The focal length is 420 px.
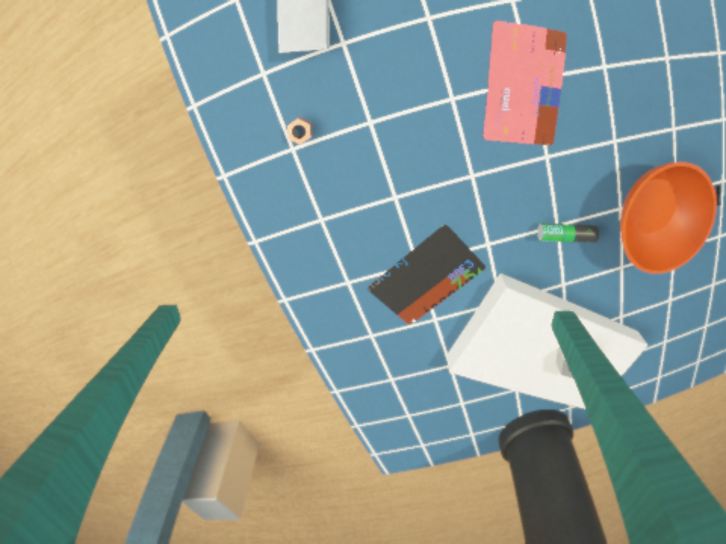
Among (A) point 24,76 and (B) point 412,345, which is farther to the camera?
(A) point 24,76

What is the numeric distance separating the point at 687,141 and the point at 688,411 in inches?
68.15

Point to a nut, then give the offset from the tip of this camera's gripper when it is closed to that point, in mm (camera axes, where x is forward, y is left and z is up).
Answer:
[294, 135], offset (166, 48, 108)

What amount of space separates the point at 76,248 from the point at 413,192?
1.216m

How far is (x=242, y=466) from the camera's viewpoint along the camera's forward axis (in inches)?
51.74

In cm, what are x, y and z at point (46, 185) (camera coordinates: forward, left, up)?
(97.8, 95.6, 25.4)

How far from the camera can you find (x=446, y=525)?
1792 millimetres

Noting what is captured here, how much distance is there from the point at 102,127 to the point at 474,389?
3.471ft

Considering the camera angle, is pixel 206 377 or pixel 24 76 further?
pixel 206 377

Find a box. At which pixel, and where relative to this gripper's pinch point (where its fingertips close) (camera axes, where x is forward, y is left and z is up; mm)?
(528, 345), offset (226, -145, -52)

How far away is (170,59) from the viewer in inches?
10.10

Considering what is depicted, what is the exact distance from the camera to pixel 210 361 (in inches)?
49.90

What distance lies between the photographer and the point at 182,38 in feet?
0.816

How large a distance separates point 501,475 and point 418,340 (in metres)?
1.503

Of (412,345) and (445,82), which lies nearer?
(445,82)

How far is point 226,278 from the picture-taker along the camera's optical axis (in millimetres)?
1100

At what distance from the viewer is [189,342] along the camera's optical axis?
1231 mm

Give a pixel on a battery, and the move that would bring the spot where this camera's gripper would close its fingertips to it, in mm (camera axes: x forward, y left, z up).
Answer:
[567, 233], offset (181, -159, 43)

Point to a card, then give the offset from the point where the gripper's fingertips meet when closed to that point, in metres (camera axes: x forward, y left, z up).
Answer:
(524, 83), offset (0.139, -0.110, 0.144)

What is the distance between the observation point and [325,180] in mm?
300

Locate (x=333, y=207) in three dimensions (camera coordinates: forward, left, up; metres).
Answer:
(0.311, 0.023, 0.048)

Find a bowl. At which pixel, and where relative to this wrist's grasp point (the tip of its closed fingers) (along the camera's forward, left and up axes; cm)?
(667,216), offset (17.4, -26.2, 6.1)
